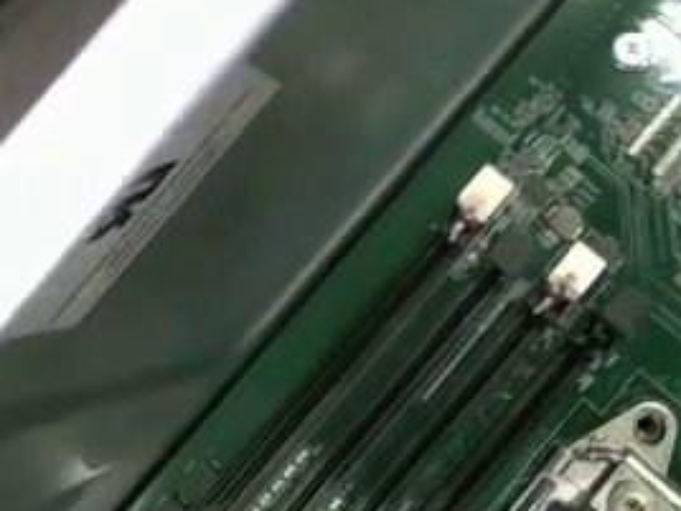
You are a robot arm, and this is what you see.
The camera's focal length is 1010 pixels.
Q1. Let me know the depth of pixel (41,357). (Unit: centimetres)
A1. 9.9 centimetres, roughly.

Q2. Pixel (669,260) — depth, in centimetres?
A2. It's roughly 18.5 centimetres from the lens.

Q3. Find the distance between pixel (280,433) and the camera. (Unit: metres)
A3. Roughly 0.193 metres.

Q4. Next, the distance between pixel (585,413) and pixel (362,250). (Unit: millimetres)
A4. About 51 millimetres, straight-line.

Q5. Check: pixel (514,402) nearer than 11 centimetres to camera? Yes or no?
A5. no

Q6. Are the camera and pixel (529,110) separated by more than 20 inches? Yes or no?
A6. no

